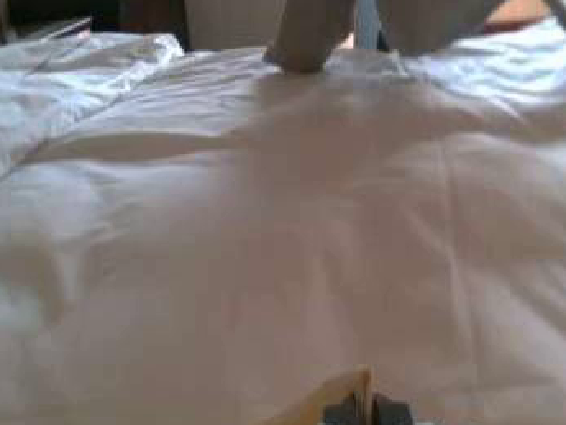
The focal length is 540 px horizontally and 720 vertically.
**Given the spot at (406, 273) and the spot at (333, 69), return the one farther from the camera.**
the spot at (333, 69)

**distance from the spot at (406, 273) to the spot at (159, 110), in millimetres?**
approximately 587 mm

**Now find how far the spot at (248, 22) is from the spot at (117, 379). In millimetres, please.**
approximately 2715 mm

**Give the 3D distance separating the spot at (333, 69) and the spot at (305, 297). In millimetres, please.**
approximately 664 mm

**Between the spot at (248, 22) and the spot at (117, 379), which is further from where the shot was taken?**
the spot at (248, 22)

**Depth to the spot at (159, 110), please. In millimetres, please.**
approximately 920 mm

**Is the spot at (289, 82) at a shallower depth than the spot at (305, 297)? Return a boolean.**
false

